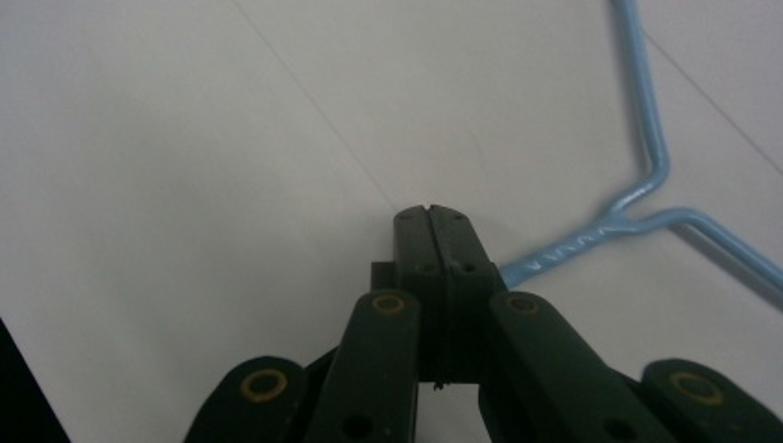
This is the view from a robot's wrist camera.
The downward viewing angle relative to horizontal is 82 degrees.
